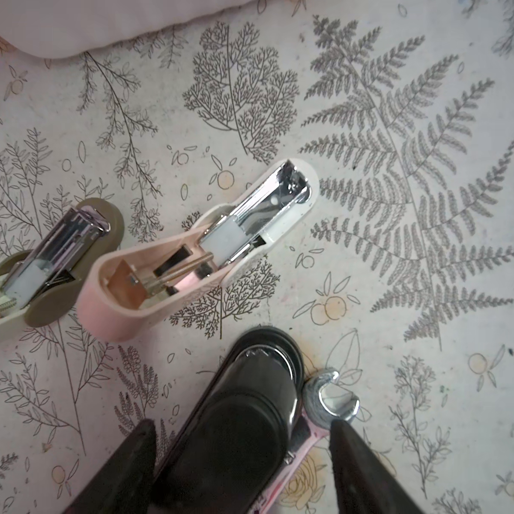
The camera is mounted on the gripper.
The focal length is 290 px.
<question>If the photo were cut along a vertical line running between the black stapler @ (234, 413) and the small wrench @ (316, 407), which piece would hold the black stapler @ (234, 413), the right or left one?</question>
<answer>left</answer>
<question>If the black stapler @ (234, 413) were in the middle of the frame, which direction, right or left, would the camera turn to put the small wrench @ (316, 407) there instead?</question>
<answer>right</answer>
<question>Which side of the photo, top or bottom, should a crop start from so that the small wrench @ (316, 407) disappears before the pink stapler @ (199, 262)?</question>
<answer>bottom</answer>
